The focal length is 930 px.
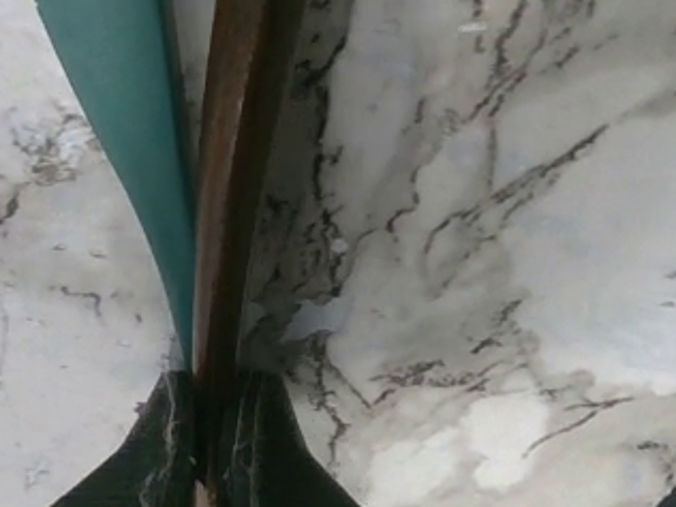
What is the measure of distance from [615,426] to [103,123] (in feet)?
0.321

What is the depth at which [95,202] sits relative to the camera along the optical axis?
0.406ft

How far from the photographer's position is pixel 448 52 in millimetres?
109

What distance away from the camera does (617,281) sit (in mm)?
135

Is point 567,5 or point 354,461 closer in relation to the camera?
point 567,5

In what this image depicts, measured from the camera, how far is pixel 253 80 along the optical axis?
10.2 centimetres

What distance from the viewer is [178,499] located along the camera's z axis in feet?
0.306

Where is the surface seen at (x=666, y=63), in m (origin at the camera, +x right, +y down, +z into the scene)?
(0.038, -0.022, 0.111)

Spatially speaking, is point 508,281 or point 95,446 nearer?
point 508,281

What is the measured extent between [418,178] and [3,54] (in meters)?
0.054

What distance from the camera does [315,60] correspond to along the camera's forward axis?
110 mm

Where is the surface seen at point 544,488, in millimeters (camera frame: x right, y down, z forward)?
(37, 43, 170)

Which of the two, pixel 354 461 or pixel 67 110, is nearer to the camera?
pixel 67 110

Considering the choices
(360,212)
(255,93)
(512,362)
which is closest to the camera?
(255,93)

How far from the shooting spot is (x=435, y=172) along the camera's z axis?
0.121 metres

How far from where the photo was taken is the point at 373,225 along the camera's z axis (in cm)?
12.7

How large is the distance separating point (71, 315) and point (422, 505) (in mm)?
77

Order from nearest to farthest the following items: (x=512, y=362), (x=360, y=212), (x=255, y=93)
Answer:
(x=255, y=93)
(x=360, y=212)
(x=512, y=362)

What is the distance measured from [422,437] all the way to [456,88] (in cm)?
6.9

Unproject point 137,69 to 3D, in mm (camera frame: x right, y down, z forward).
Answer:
(-24, -22, 109)

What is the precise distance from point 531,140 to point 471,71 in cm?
1.3

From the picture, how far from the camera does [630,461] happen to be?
0.540ft
